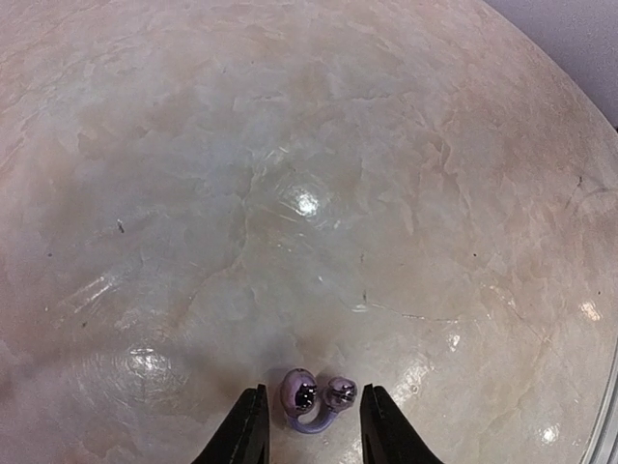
[request] Roughly how much farther back than the spot at (566, 271) is the spot at (457, 108)? Answer in cm. No need to be exact.
[reply] 3
[request] For the spot at (381, 368) and the spot at (400, 217), whose distance to the camera is larger?
[reply] spot at (400, 217)
[request] Let me know the depth of the spot at (202, 395). Answer in cm. No need to be exact.
[reply] 12
[request] Hey, which is nearer the camera, the spot at (220, 287) or the spot at (493, 267)?
[reply] spot at (220, 287)
[request] Estimate the true distance between the spot at (381, 368) and the spot at (566, 271). Answer in cm. No need to be exact.
[reply] 17
[request] Based on this photo, what's the distance between the spot at (202, 395) and the spot at (493, 267)? Answer in cm. No need to be exact.
[reply] 17
